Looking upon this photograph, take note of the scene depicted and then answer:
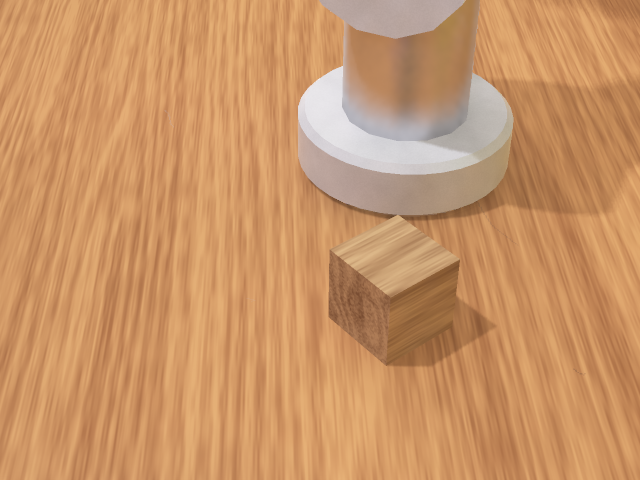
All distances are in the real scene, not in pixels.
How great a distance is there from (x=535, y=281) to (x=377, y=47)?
14.5 centimetres

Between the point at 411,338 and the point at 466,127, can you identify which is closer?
the point at 411,338

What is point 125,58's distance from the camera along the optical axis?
2.382 feet

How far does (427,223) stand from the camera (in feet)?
1.93

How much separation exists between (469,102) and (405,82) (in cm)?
6.8

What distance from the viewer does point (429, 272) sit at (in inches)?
19.29

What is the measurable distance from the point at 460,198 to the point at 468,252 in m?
0.04

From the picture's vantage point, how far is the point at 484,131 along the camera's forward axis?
596mm

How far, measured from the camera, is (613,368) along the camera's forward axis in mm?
503

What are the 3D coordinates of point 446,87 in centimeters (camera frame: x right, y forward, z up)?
(6.7, 57.3, 8.1)

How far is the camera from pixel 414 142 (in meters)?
0.59

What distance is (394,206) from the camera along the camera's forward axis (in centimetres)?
58.4

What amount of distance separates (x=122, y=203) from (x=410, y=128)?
16.5 cm

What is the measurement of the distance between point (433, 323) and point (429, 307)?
13mm

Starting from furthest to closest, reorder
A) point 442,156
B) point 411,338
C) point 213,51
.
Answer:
point 213,51 > point 442,156 > point 411,338

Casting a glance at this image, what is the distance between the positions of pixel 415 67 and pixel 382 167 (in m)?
0.06

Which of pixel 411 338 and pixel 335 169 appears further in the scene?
pixel 335 169

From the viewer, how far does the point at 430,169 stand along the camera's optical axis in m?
0.57

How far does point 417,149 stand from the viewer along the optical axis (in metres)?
0.58

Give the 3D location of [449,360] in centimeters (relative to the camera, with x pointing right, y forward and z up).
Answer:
(6.1, 50.7, -5.7)

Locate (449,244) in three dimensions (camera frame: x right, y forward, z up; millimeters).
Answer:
(69, 574, -2)

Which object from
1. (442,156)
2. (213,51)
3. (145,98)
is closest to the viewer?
(442,156)
